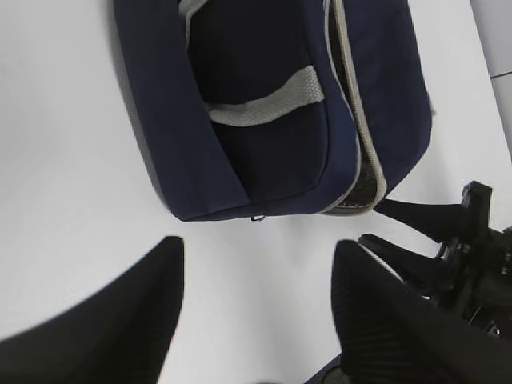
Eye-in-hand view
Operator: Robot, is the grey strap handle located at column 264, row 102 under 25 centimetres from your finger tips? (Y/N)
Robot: Y
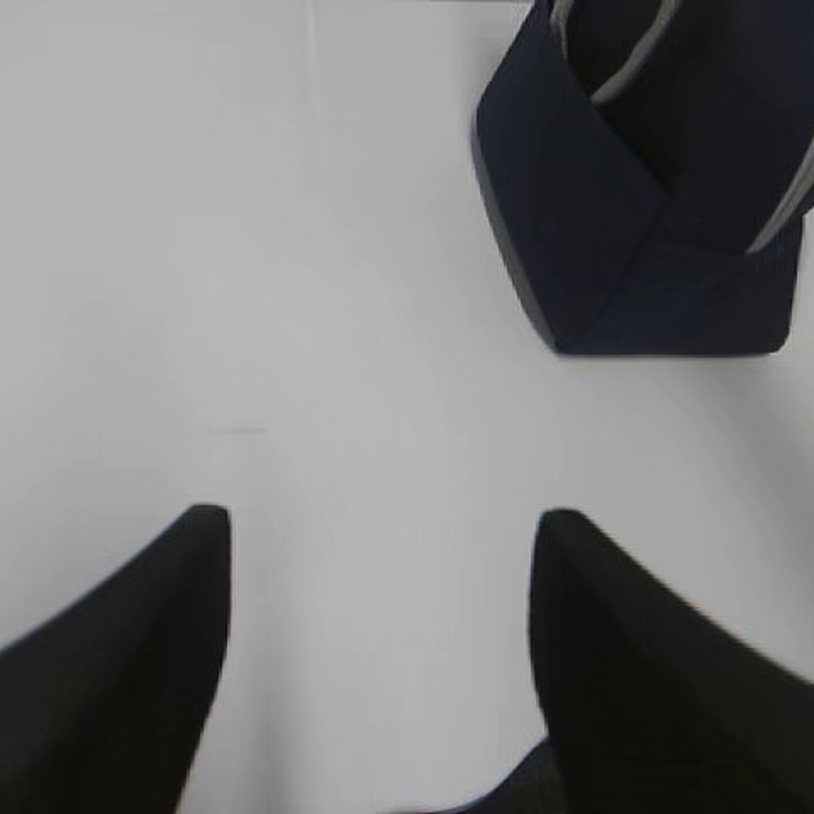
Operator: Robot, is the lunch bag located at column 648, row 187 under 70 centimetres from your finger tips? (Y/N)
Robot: Y
